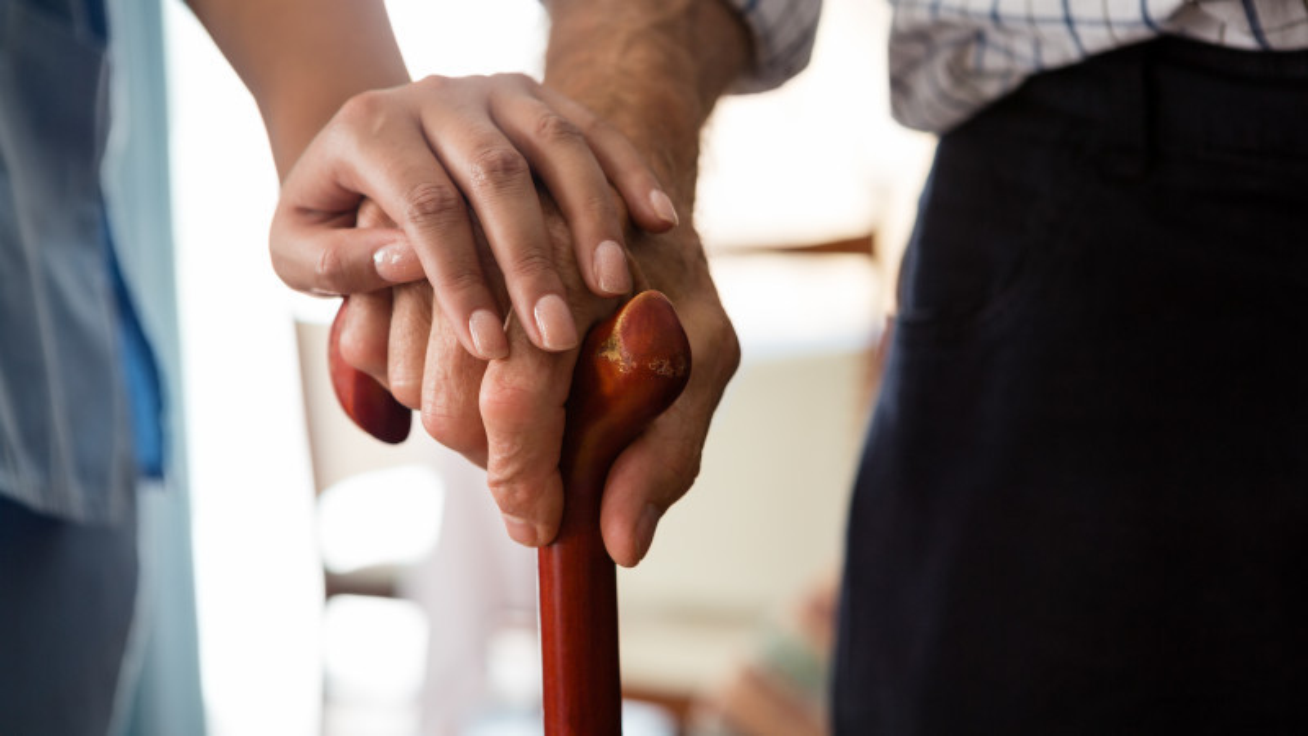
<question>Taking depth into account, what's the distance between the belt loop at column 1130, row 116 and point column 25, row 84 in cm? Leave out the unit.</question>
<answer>43.0</answer>
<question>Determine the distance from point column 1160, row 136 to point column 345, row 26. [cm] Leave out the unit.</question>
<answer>32.9</answer>
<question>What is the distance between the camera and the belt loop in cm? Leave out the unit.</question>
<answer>68.9</answer>
